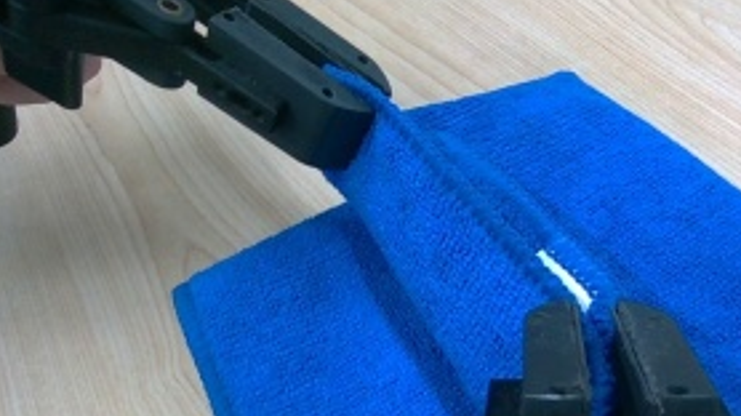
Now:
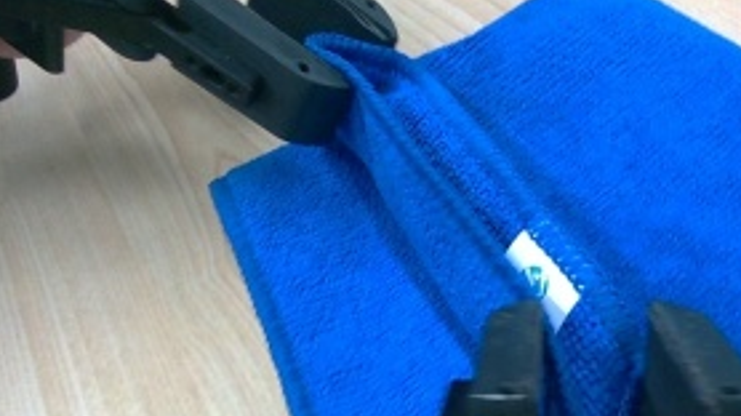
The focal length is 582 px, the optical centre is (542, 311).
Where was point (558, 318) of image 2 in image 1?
out of view
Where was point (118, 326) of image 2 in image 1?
out of view
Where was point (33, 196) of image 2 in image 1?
[3, 283]
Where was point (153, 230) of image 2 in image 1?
[120, 324]
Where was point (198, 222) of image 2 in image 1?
[164, 317]
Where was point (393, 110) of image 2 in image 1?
moved
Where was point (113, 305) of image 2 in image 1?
[76, 402]
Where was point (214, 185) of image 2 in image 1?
[178, 290]
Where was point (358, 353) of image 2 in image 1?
out of view
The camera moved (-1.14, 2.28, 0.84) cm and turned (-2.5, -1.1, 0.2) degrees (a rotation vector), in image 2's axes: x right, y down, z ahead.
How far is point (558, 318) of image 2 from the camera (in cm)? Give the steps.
Match in image 1: out of view, so can't triangulate
Depth by eye ≈ 9.9 cm
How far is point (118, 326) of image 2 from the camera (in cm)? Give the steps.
Match in image 1: out of view, so can't triangulate
Depth by eye ≈ 16.9 cm
